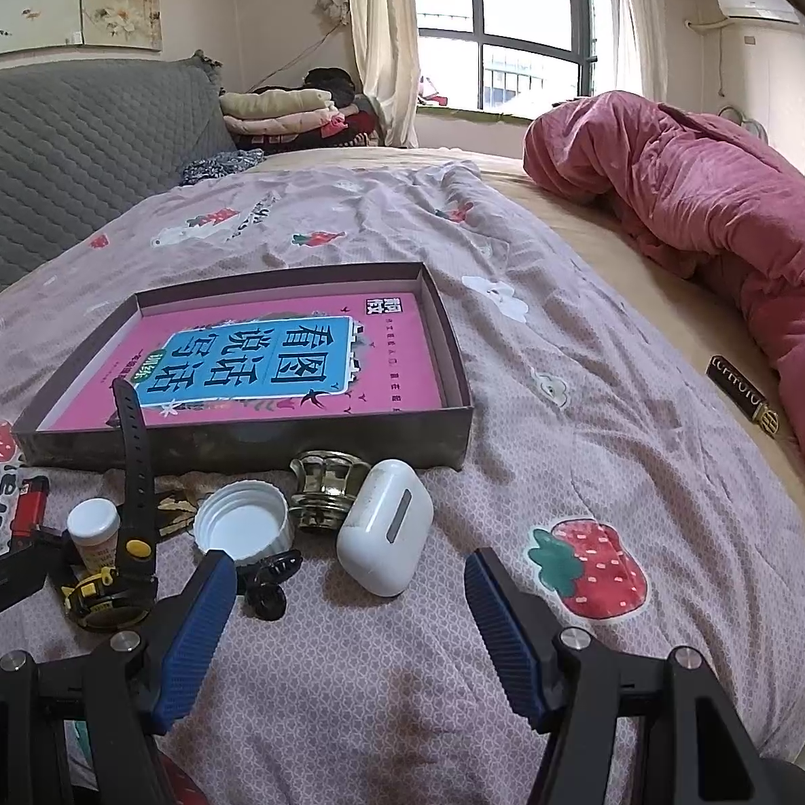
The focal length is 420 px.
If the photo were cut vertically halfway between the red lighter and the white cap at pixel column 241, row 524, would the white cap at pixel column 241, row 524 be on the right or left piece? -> Right
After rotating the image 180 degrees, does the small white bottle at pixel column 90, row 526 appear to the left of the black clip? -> No
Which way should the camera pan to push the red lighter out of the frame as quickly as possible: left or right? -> Right
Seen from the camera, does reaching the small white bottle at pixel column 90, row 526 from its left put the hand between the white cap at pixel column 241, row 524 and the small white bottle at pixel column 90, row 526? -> No
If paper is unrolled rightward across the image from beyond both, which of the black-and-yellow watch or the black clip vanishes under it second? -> The black clip
